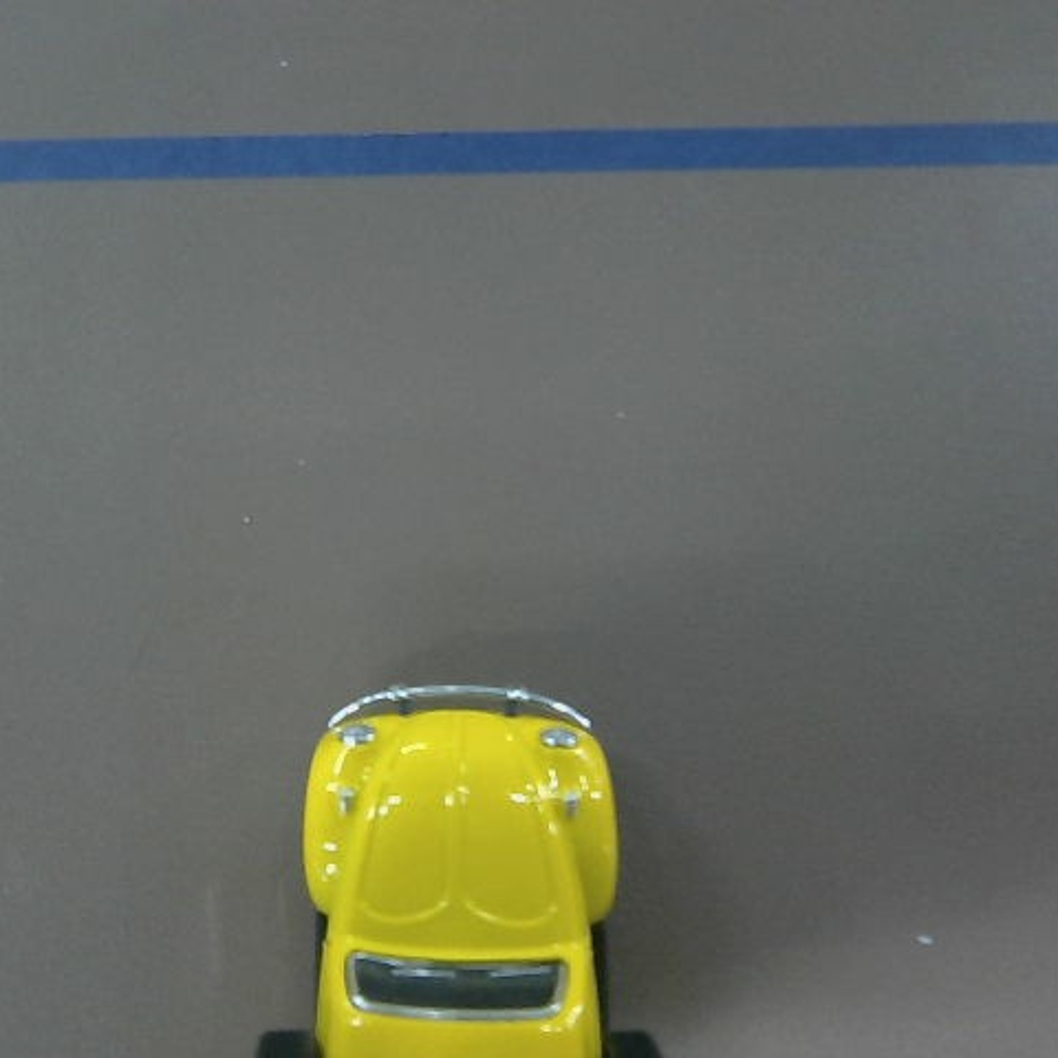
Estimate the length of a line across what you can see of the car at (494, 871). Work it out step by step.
True size ≈ 4.5 cm
Edge pixels: (305, 871), (618, 871)
Size in pixels = 618 - 305 = 313 px
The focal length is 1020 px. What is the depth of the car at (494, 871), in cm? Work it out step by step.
Distance = focal length · true size / size in pixels = 1020 · 4.5 / 313 = 14.7 cm
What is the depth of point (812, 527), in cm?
19.6
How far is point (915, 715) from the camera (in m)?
0.186
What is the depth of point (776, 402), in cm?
20.3
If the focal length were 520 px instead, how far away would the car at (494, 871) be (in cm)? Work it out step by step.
Distance = focal length · true size / size in pixels = 520 · 4.5 / 313 = 7.5 cm
